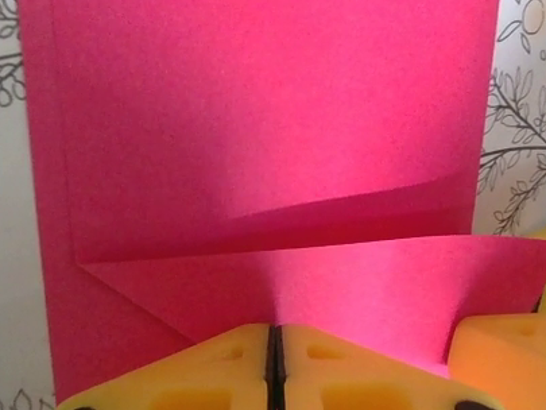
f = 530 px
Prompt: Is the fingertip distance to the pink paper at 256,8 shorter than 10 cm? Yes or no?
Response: yes

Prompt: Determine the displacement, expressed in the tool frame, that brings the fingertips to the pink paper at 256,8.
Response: left: 0.3 cm / up: 5.6 cm / forward: 1.7 cm

